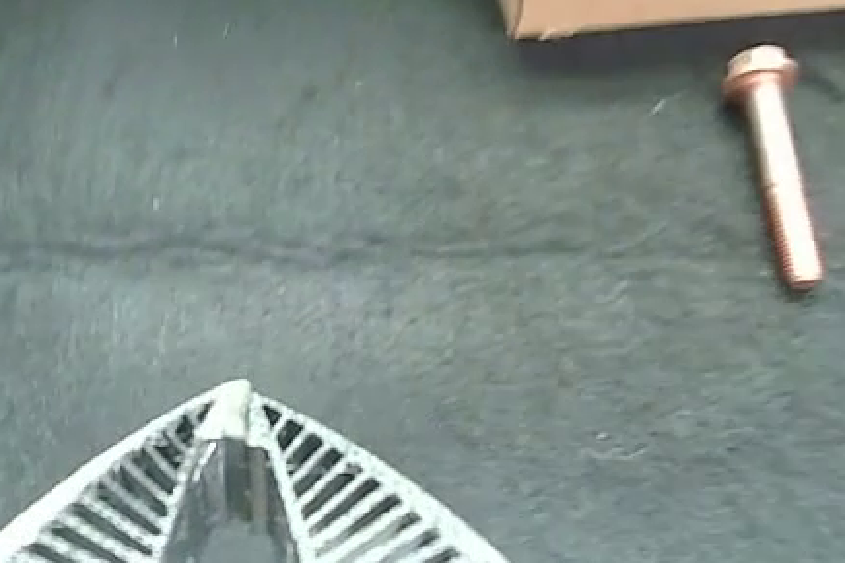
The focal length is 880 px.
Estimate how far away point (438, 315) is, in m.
0.238
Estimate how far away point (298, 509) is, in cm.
10.1
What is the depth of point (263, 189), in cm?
25.8
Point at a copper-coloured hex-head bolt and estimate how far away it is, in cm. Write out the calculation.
Location: (762, 72)
Opposite edges: (756, 48), (786, 283)
Size in the image = √((786 - 756)² + (283 - 48)²) = 237 px
Real size ≈ 7.0 cm
Depth = focal length · real size / size in the image = 880 · 7.0 / 237 = 26.0 cm
